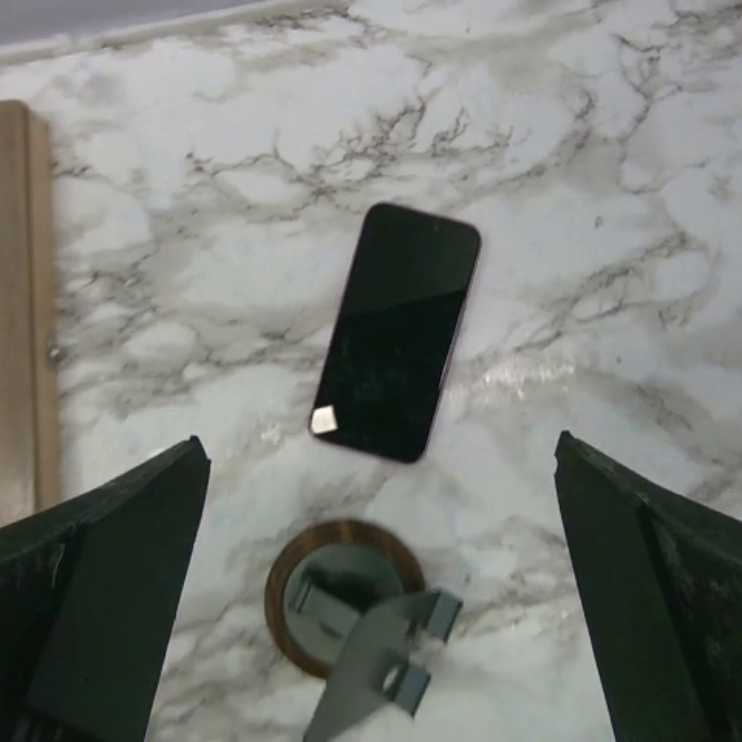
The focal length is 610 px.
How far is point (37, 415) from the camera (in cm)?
34.0
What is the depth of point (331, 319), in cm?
36.5
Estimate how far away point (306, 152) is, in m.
0.371
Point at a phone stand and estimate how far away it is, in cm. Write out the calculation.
Position in the image: (371, 580)
Edges: (335, 521), (392, 702)
Span in the image = √((392 - 335)² + (702 - 521)²) = 190 px
Real span ≈ 10.1 cm
Distance = focal length · real span / span in the image = 610 · 10.1 / 190 = 32.4 cm
